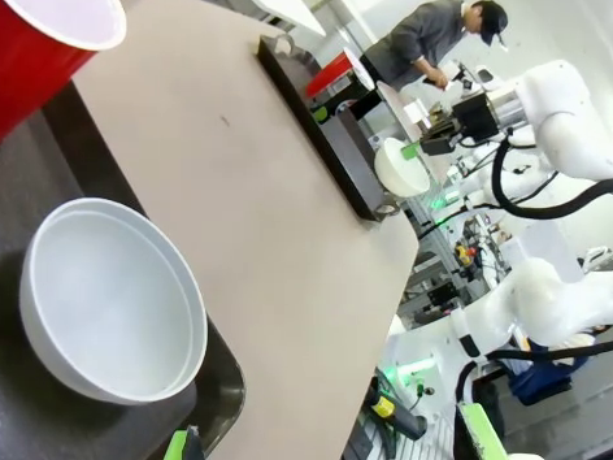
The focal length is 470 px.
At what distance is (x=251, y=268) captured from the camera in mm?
441

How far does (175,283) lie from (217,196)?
0.629ft

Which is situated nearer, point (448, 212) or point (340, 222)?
point (340, 222)

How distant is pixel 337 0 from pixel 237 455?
3.420m

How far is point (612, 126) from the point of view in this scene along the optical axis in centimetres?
382.2

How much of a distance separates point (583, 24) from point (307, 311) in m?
4.312

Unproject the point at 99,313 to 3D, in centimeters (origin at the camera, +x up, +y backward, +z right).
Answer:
(-4.8, -25.4, -12.1)

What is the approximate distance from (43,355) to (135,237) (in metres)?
0.099

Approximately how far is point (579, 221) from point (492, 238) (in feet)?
4.306

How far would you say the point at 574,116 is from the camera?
0.693 meters

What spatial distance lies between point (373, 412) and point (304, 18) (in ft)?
3.818

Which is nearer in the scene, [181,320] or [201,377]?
[181,320]

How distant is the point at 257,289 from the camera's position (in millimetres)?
431

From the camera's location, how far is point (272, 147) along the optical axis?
636mm

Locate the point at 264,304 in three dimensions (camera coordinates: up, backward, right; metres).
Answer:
(-0.068, -0.427, -0.039)

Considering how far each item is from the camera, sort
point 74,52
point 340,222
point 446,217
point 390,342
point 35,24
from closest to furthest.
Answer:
point 35,24 < point 74,52 < point 340,222 < point 390,342 < point 446,217

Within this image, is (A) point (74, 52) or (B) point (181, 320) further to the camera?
(B) point (181, 320)

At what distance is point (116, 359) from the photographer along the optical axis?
0.799ft

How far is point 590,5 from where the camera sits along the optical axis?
326.4 cm

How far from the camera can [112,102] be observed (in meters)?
0.382

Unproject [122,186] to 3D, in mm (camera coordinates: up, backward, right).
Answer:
(31, -306, -126)

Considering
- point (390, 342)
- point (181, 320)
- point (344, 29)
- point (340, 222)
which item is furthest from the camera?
point (344, 29)

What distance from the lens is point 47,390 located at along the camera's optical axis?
209 mm
